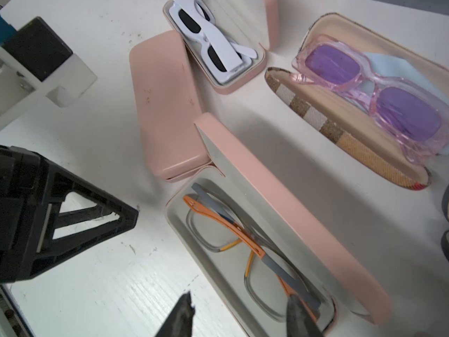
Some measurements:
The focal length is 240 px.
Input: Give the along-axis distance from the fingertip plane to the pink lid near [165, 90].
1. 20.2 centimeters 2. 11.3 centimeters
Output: 1
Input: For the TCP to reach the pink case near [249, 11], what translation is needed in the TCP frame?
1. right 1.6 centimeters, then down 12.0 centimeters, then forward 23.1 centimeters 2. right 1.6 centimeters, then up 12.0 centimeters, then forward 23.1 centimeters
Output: 2
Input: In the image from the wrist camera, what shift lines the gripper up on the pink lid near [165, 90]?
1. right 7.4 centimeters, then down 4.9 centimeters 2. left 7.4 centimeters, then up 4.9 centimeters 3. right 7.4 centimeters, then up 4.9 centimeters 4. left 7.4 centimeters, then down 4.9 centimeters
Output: 2
